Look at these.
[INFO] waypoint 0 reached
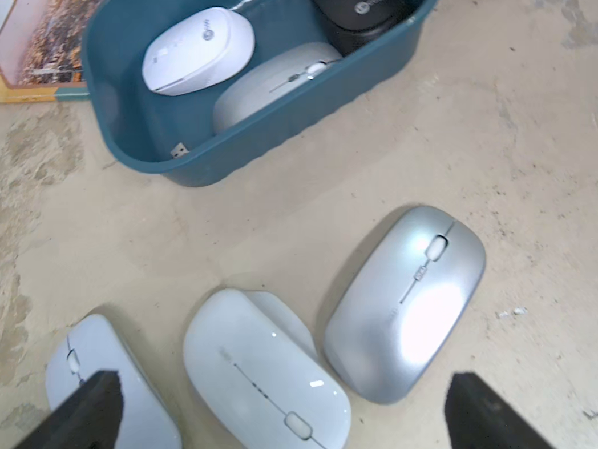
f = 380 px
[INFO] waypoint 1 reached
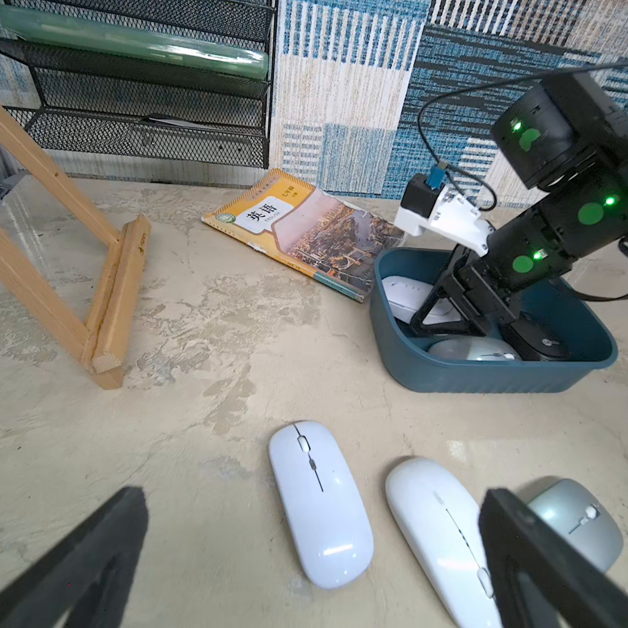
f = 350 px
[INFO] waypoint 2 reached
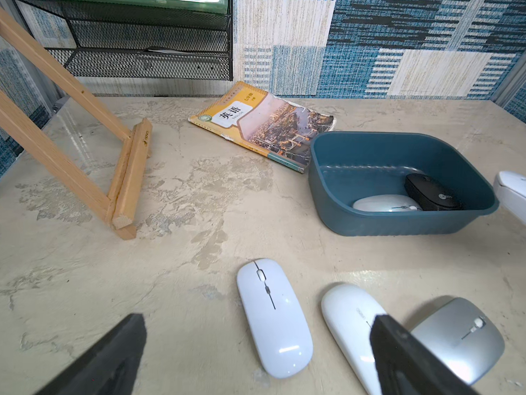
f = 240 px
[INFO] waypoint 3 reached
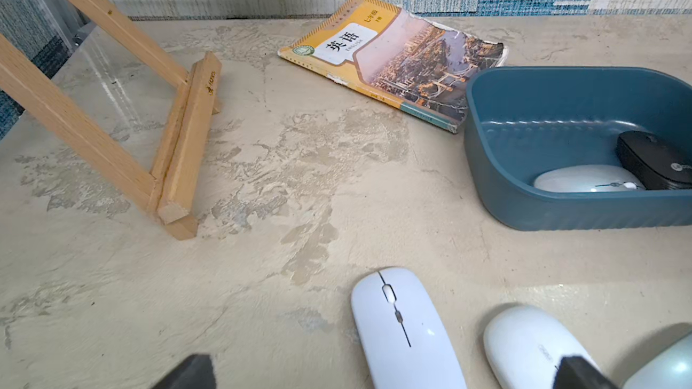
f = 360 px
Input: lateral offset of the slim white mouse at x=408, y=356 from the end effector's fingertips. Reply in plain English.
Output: That's 0.5 inches to the right.
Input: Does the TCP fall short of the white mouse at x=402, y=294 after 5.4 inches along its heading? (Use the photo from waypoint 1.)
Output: Yes.
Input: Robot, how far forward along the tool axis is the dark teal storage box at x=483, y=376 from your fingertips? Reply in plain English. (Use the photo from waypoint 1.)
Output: Approximately 8.2 inches.
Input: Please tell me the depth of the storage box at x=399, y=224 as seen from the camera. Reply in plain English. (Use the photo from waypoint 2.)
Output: The storage box at x=399, y=224 sits about 12.3 inches away.
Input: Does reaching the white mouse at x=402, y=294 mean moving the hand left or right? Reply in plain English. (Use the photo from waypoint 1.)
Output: It's right for the white mouse at x=402, y=294.
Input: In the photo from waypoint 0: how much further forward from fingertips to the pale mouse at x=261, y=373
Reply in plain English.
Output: Roughly 3.0 inches.
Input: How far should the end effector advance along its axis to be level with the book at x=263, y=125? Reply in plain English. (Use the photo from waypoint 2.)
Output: 16.4 inches in the pointing direction.
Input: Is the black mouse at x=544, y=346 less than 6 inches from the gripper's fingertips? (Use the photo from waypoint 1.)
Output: No.
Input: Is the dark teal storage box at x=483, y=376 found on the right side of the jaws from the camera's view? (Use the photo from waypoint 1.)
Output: Yes.
